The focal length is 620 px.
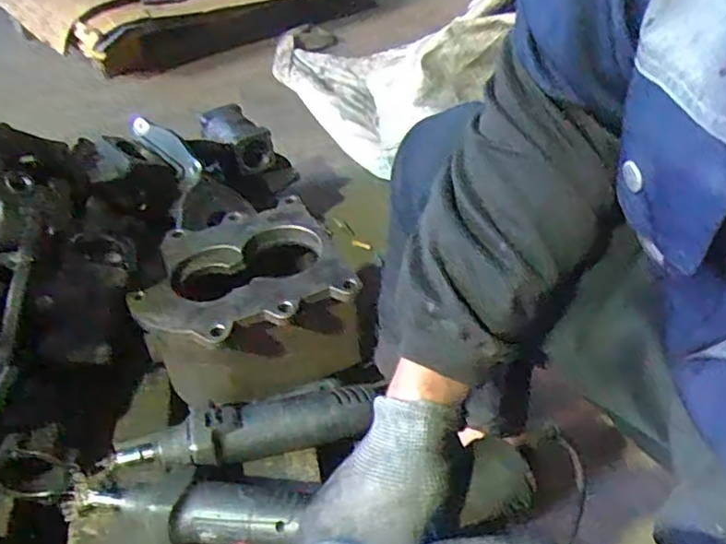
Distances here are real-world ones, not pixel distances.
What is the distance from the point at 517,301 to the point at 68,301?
478 mm

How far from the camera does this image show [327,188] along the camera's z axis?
1.265 meters

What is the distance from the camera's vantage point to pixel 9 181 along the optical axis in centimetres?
72.1

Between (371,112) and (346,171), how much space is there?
0.977ft

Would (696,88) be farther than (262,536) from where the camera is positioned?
No

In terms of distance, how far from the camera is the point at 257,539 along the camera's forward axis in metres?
0.563

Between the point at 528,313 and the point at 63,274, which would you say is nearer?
the point at 528,313

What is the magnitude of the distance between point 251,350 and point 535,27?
0.453 metres

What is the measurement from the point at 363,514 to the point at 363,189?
990 millimetres

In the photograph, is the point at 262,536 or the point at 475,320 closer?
the point at 475,320

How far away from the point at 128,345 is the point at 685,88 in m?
0.629

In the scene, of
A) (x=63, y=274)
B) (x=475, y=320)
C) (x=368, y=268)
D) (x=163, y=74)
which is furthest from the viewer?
(x=163, y=74)

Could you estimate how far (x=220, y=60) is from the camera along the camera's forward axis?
1.919 meters

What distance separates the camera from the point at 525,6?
0.348 meters

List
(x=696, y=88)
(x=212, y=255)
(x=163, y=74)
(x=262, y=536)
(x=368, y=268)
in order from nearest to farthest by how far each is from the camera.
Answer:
(x=696, y=88)
(x=262, y=536)
(x=212, y=255)
(x=368, y=268)
(x=163, y=74)

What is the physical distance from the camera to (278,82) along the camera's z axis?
5.597 ft

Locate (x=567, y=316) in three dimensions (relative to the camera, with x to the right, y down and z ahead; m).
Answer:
(0.146, 0.032, 0.435)

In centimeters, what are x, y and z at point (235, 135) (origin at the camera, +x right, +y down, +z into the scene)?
(-21.7, -23.3, 105.5)

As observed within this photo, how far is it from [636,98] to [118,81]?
6.483 feet

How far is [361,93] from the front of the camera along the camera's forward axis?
1.603 meters

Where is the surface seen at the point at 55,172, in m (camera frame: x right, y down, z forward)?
(-0.370, -0.119, 0.750)

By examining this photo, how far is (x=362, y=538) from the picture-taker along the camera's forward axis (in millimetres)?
341

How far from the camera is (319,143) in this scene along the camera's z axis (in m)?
1.423
